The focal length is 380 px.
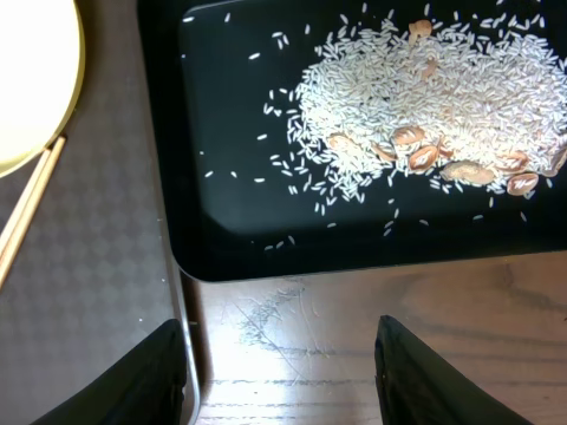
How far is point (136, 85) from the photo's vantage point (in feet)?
0.84

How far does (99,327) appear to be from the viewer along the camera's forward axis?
278mm

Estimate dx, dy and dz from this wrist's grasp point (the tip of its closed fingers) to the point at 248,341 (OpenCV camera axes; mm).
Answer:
(-22, 58, 178)

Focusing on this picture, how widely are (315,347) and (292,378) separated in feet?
0.10

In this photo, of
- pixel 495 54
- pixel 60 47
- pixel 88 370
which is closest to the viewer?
pixel 495 54

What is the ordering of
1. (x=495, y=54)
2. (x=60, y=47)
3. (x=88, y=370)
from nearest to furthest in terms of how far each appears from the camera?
1. (x=495, y=54)
2. (x=60, y=47)
3. (x=88, y=370)

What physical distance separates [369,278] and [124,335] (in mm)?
181

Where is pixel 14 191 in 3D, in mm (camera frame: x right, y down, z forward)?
(-196, -15, 272)

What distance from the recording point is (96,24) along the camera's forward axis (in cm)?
25.6

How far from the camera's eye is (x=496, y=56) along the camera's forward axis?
23.6 centimetres

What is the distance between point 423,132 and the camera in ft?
0.80

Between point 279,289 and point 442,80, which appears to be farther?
point 279,289

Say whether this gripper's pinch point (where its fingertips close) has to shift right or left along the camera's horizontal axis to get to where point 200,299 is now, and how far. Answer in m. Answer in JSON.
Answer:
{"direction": "left", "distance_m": 0.057}

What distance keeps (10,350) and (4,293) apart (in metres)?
0.04

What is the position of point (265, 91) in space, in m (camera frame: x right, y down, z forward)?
(-0.012, -0.079, 0.251)

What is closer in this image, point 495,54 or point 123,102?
point 495,54

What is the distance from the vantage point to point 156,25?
0.25 meters

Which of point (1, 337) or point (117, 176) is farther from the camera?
point (1, 337)

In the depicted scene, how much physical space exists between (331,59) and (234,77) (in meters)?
0.06

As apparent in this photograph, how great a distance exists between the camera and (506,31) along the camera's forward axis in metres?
0.23

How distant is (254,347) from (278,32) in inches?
8.47

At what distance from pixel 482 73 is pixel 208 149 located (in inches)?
7.06

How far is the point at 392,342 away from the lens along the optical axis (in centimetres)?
8.1

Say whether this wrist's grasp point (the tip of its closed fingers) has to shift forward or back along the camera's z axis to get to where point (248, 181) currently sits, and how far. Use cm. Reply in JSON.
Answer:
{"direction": "forward", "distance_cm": 16.3}

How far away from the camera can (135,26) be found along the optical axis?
0.23 meters

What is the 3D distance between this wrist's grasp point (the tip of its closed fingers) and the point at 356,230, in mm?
170

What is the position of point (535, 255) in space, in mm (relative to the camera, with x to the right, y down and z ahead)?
(163, 28, 251)
